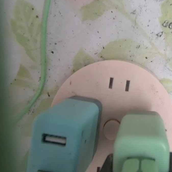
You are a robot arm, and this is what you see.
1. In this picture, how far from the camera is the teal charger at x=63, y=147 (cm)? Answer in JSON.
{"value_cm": 9.9}
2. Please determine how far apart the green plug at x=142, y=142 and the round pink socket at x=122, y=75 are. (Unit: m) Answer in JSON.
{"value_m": 0.064}
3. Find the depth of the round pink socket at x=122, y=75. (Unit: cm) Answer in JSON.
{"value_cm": 12.9}
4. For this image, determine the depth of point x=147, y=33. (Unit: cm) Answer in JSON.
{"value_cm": 14.4}
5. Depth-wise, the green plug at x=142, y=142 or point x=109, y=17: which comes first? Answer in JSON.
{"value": "green plug at x=142, y=142"}
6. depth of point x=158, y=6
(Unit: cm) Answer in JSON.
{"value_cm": 13.8}
